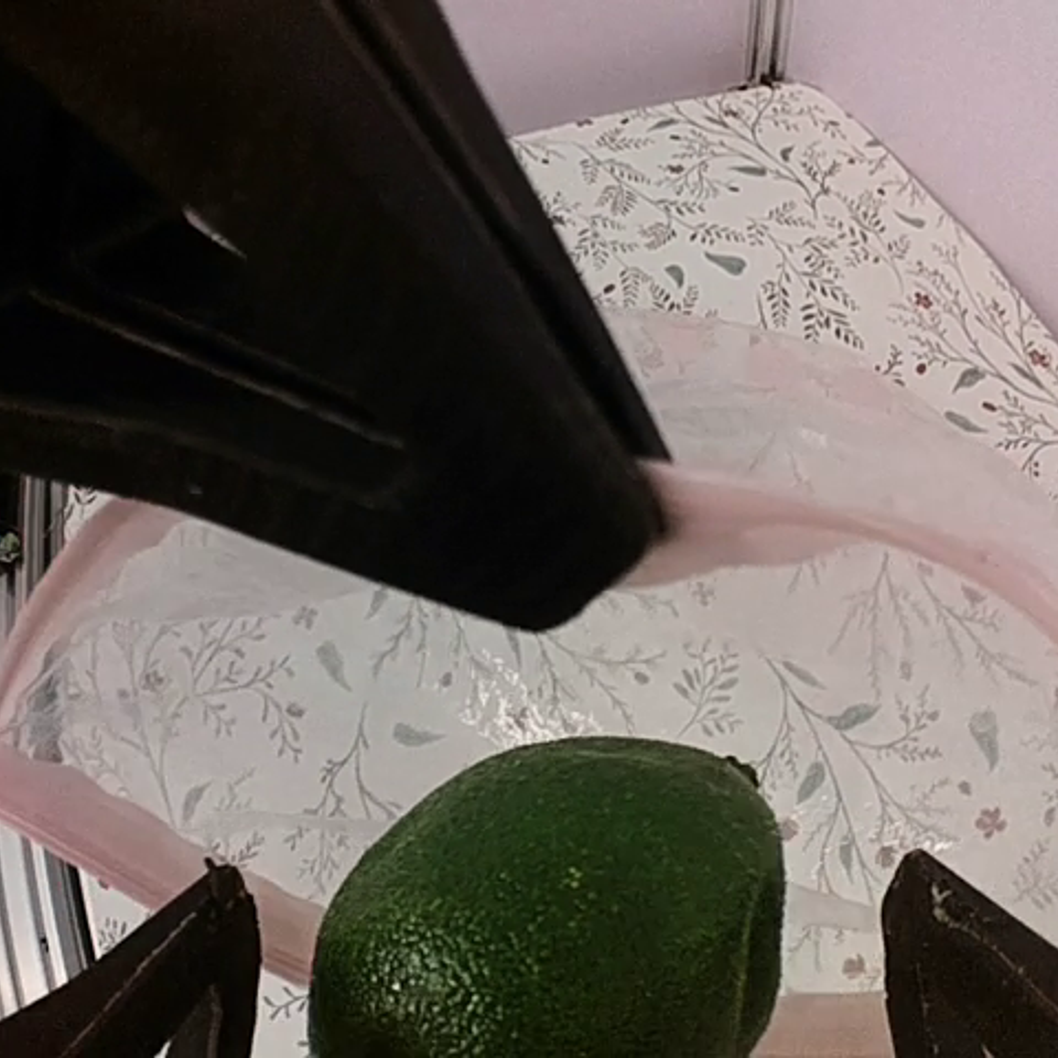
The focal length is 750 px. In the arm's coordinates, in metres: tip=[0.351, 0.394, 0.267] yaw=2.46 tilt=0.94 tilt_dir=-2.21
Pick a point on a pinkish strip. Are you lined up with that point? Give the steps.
Pinkish strip: at (909, 541)
Going straight down, the gripper lands at: (568, 908)
Error right in the image ≈ 0.179 m
Error up in the image ≈ 0.175 m
Image right, in the arm's axes = (cos(yaw), sin(yaw)) = (cos(2.46), sin(2.46)) = (-0.777, 0.630)
Image up, in the arm's axes = (-sin(yaw), cos(yaw)) = (-0.630, -0.777)
Move = error right · image right + error up · image up = 0.179 · (-0.777, 0.630) + 0.175 · (-0.630, -0.777) = (-0.249, -0.023) m
Goal = tip + move = (0.351, 0.394) + (-0.249, -0.023) = (0.102, 0.371) m
Distance to move = √((-0.249)² + (-0.023)²) = 0.250 m
Lined up (within 0.02 m)? 0.250 ≥ 0.02, so no
